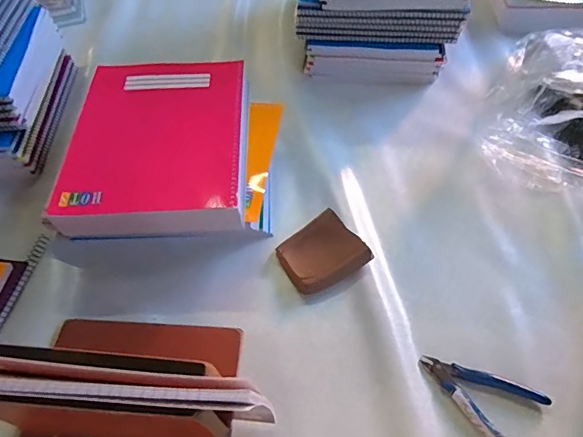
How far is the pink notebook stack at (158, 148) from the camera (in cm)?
53.6
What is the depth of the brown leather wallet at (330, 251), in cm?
52.5
